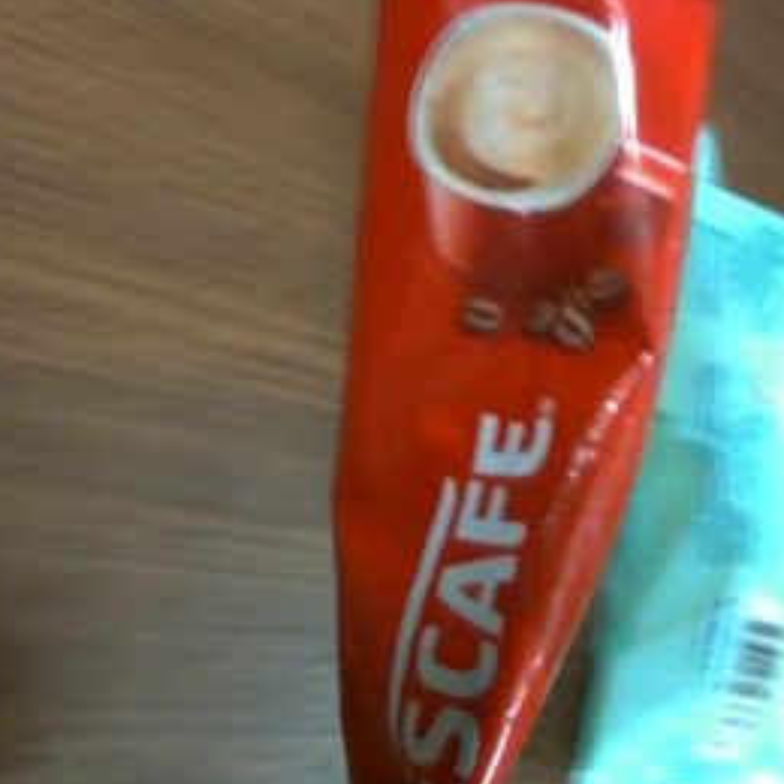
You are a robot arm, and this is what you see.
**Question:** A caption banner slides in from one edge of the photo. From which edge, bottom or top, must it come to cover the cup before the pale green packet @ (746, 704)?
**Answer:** top

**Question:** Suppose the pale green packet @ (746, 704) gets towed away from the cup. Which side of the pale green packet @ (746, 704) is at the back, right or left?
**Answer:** left

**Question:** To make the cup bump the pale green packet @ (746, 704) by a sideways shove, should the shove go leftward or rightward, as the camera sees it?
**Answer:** rightward

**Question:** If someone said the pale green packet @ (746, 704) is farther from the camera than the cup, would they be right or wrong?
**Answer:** right

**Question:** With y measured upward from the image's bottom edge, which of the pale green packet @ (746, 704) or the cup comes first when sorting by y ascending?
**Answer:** the pale green packet

